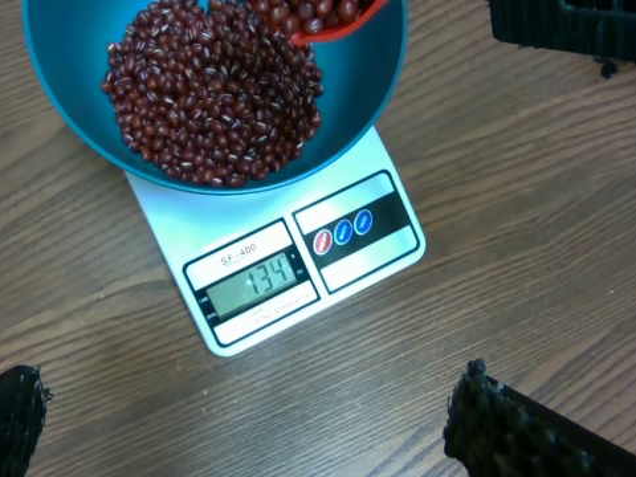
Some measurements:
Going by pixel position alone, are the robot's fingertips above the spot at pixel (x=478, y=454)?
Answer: Yes.
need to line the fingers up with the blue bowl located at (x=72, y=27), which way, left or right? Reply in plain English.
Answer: The blue bowl located at (x=72, y=27) is positioned to the gripper's left.
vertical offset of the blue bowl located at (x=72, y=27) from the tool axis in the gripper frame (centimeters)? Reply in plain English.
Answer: The gripper's vertical error to the blue bowl located at (x=72, y=27), expressed in its own frame, is 7.4 centimeters up.
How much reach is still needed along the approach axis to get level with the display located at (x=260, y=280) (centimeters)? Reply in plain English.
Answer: Counting only the direction the gripper points, the display located at (x=260, y=280) is ahead of the jaw tips by 15.2 centimeters.
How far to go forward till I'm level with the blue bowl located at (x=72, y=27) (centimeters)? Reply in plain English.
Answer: The axial distance from the jaws to the blue bowl located at (x=72, y=27) is 16.4 centimeters.
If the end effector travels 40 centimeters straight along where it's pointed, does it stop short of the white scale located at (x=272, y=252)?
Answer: No.
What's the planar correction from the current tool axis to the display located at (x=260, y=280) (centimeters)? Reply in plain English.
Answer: In the gripper's own frame, pointing the fingers straight at the display located at (x=260, y=280) calls for a shift of 0.4 centimeters to the right and 6.4 centimeters down.
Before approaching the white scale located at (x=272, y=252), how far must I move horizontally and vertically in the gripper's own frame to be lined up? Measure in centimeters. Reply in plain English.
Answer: The in-plane displacement from the gripper axis to the white scale located at (x=272, y=252) amounts to 1.1 centimeters to the right and 4.9 centimeters down.
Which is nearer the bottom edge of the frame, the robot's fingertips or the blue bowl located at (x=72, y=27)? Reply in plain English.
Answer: The robot's fingertips are closer to the bottom edge than the blue bowl located at (x=72, y=27).
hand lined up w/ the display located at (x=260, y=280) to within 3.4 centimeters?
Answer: No.
